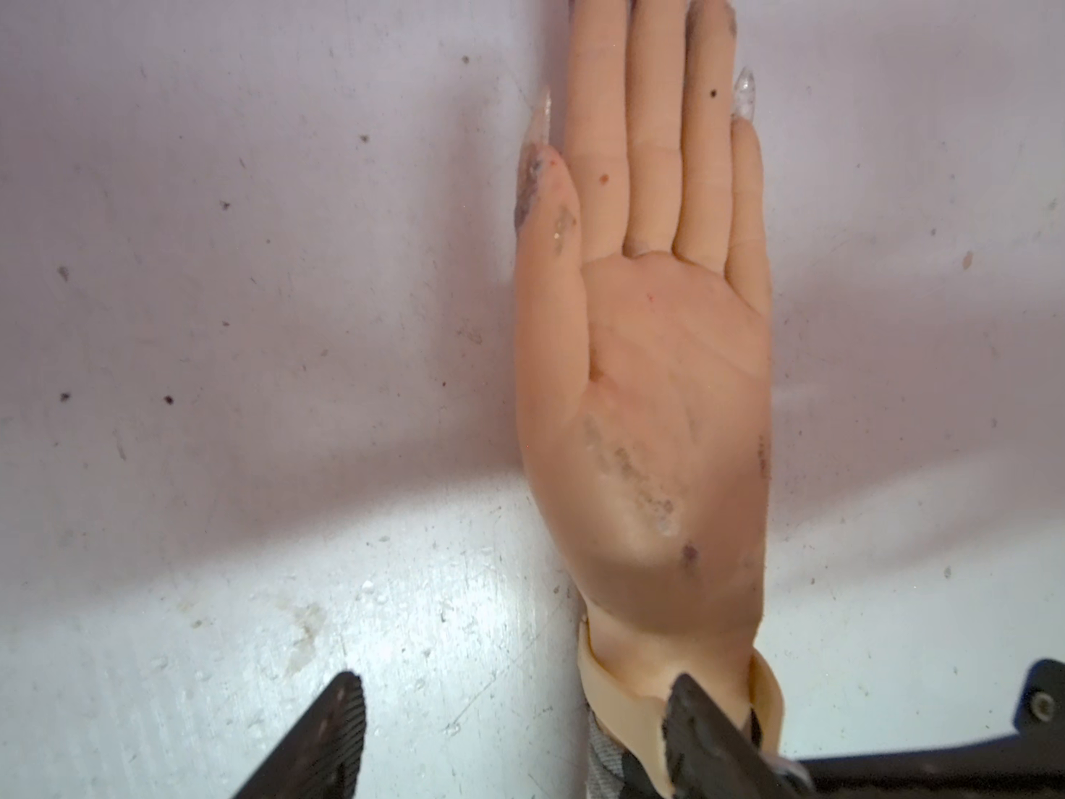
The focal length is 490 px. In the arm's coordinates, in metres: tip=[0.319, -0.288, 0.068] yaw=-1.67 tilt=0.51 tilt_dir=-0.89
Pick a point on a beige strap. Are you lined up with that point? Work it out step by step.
Beige strap: at (629, 716)
Where the gripper would land: (440, 590)
Offset right in the picture ~ 0.040 m
Offset up in the picture ~ -0.023 m
Picture right, in the arm's axes = (cos(yaw), sin(yaw)) = (cos(-1.67), sin(-1.67)) = (-0.099, -0.995)
Picture up, in the arm's axes = (-sin(yaw), cos(yaw)) = (0.995, -0.099)
Move = offset right * picture right + offset up * picture up = 0.040 * (-0.099, -0.995) + (-0.023) * (0.995, -0.099) = (-0.027, -0.038) m
Goal = tip + move = (0.319, -0.288) + (-0.027, -0.038) = (0.292, -0.326) m
Distance to move = sqrt((-0.027)**2 + (-0.038)**2) = 0.047 m
Lined up (within 0.02 m)? 0.047 >= 0.02, so no
